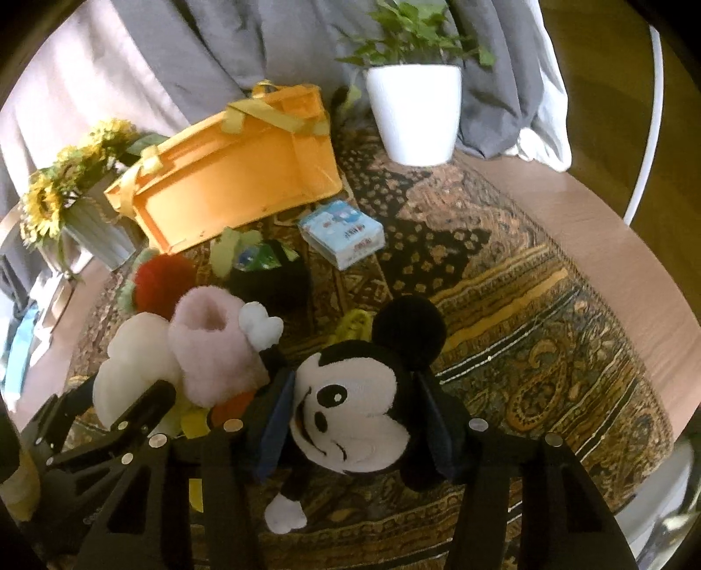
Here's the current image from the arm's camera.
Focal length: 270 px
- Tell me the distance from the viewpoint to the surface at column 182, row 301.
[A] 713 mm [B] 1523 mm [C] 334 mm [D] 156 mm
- [D]
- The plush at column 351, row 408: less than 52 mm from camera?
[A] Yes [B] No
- [B]
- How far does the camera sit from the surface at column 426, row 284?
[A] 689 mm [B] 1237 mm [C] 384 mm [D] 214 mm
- [D]
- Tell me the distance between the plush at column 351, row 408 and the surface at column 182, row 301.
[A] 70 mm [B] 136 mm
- [B]
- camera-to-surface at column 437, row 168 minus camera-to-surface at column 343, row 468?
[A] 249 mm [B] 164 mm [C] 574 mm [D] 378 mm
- [A]
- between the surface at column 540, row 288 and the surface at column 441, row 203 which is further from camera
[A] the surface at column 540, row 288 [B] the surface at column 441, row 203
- [B]
